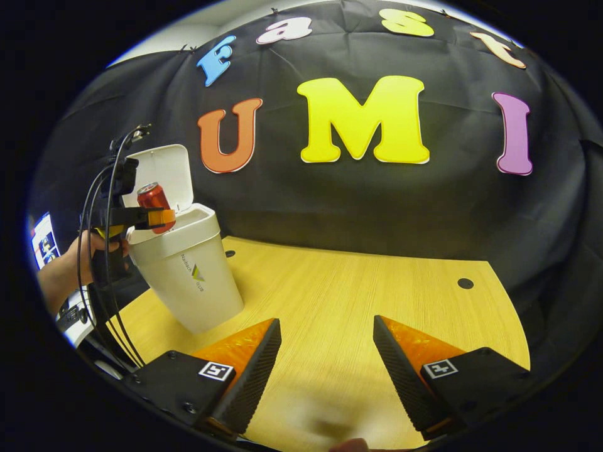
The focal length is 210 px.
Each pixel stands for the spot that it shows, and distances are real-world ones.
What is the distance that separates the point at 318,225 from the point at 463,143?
0.521 metres

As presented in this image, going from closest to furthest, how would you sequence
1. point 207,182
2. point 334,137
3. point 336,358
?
point 336,358 < point 334,137 < point 207,182

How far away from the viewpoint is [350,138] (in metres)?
0.482

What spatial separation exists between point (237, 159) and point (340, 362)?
0.722 metres

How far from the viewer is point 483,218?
0.408 metres

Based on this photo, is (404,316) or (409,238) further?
(409,238)

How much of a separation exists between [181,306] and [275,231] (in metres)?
0.462

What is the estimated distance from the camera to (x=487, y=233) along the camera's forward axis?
420 mm

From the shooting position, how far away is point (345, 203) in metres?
0.573

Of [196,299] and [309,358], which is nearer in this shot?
[309,358]

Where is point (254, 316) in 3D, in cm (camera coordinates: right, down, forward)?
(-12.2, 24.8, 43.8)

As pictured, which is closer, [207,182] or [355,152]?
[355,152]

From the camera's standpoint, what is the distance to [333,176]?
21.60 inches

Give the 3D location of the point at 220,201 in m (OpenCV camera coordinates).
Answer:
(-0.328, -0.114, 0.765)

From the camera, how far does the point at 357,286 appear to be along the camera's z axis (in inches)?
20.06

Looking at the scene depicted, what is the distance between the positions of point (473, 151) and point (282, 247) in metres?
0.731

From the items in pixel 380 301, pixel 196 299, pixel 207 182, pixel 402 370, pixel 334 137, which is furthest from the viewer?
pixel 207 182

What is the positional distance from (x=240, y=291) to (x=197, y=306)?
0.183 metres

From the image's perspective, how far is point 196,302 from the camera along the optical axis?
1.175 ft

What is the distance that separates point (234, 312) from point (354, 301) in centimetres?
30.0

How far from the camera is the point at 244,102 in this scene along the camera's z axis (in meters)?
0.552

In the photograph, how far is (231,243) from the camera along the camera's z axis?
0.845 metres

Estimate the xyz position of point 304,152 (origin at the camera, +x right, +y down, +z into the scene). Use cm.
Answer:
(0.5, -24.2, 55.0)
